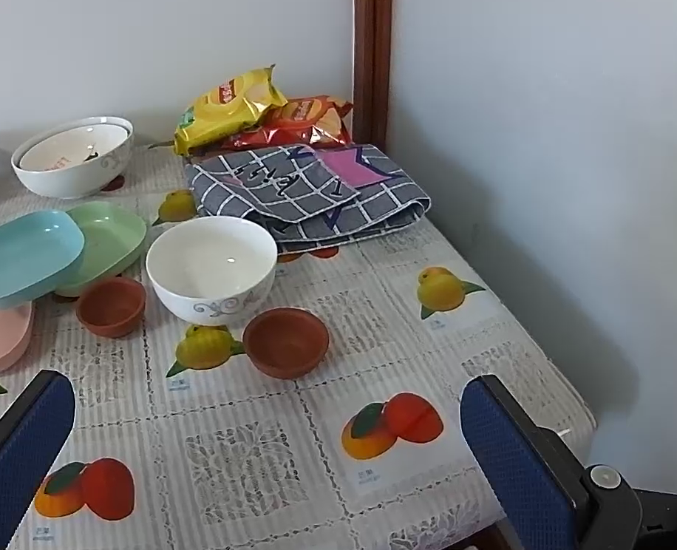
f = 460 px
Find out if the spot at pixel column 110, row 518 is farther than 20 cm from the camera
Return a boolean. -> true
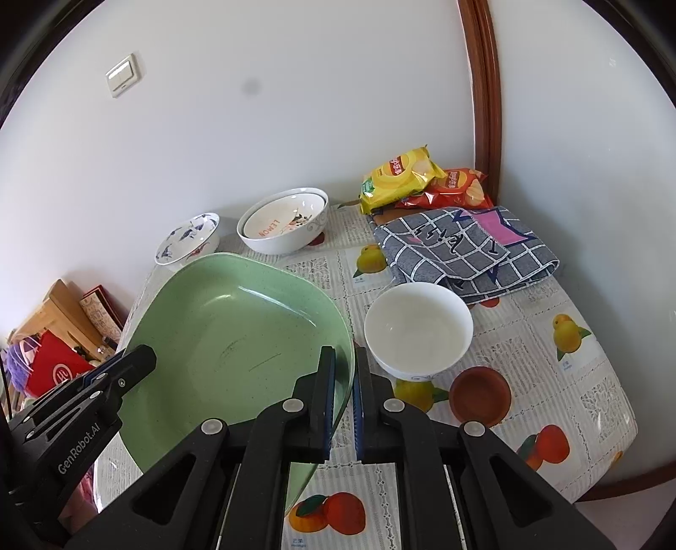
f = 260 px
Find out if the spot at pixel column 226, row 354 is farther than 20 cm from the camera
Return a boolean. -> false
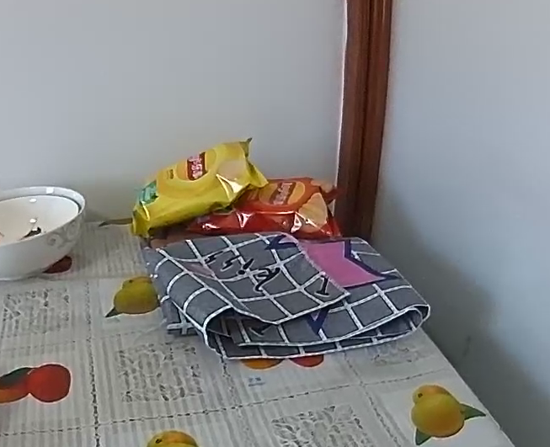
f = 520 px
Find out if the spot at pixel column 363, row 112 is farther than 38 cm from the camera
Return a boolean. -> true
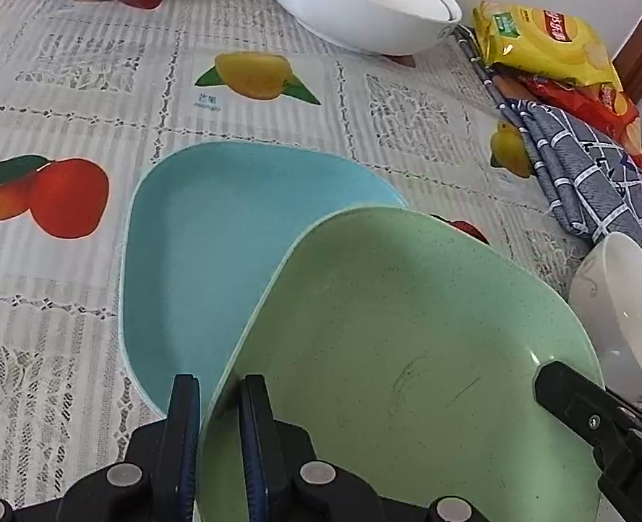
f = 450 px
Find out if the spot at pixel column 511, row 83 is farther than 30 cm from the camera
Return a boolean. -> true
